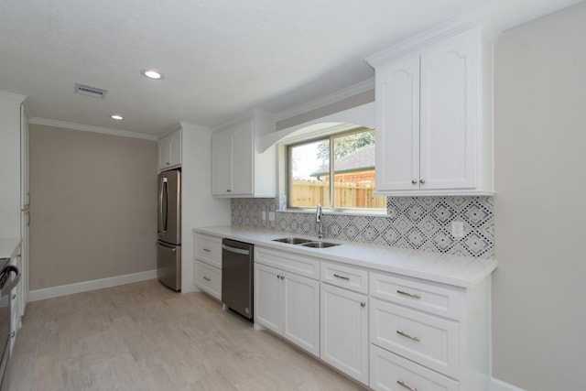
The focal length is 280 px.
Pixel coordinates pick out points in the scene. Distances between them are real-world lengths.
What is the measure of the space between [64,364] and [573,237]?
142 inches

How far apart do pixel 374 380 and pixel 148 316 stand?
2506mm

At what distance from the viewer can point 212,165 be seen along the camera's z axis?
4129 millimetres

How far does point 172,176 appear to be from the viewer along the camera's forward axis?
13.0ft

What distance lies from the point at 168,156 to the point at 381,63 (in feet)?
11.0

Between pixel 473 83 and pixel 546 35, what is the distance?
0.54 meters

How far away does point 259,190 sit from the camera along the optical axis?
340cm

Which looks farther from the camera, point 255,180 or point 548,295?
point 255,180

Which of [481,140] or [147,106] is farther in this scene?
[147,106]

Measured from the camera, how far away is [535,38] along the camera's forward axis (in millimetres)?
1682

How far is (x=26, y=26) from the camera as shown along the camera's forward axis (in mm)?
1692

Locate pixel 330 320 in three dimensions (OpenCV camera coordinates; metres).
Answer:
(0.28, 0.92, 2.04)

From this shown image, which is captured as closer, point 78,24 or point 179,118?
point 78,24

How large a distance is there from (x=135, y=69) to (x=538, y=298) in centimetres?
324

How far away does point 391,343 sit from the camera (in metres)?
1.68

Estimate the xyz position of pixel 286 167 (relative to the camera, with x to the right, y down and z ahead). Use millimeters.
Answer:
(-90, -372, 3658)

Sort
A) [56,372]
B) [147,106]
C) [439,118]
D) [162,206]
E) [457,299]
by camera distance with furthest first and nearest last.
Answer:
[162,206], [147,106], [56,372], [439,118], [457,299]

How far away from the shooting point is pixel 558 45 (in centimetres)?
160

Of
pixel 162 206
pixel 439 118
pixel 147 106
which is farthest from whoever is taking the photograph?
pixel 162 206

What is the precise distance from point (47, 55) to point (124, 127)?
214cm

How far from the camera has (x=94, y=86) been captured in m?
2.59

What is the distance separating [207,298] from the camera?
370 centimetres

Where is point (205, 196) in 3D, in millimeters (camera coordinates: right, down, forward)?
(-1291, 14, 4117)
